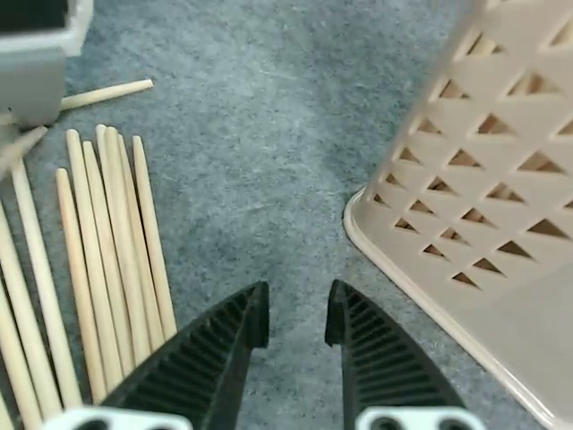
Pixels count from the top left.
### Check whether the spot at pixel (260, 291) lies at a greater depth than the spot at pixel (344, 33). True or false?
False

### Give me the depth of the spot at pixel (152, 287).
16.6 cm

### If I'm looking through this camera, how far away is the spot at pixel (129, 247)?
17.0 cm

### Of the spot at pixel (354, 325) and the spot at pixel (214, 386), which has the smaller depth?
The spot at pixel (214, 386)

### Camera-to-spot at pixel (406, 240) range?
17.1 cm

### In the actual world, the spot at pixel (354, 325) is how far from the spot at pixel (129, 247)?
10.6 cm

